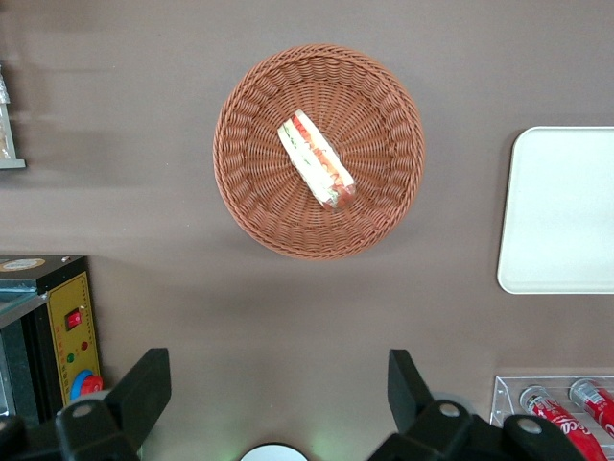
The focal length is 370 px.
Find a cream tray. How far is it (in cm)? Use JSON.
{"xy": [566, 210], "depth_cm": 58.3}
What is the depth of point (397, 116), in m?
0.515
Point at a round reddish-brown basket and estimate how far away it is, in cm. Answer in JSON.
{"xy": [255, 197], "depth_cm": 57.0}
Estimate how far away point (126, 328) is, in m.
0.637
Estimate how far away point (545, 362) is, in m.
0.647
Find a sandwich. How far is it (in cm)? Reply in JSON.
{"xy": [318, 162], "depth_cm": 47.2}
